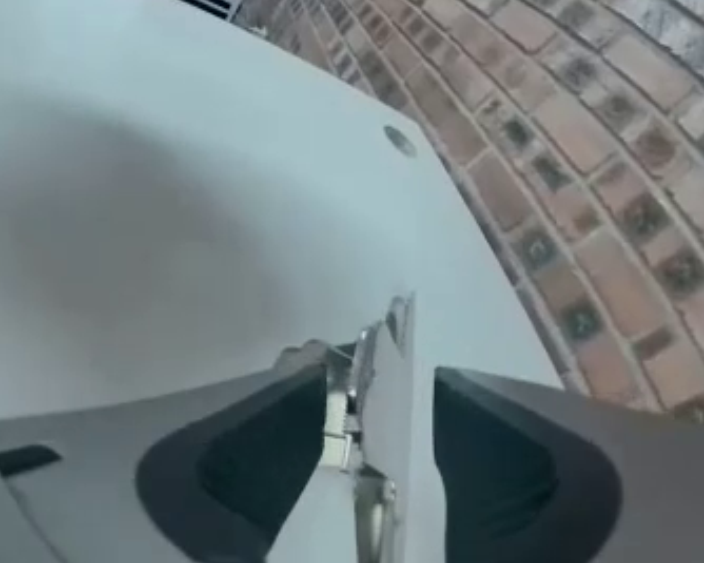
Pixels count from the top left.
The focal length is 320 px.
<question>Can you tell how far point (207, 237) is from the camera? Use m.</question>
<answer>The camera is 0.161 m from point (207, 237).</answer>
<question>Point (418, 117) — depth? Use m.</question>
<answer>0.464 m or so.</answer>
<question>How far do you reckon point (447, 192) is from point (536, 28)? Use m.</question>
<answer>Approximately 0.277 m.</answer>
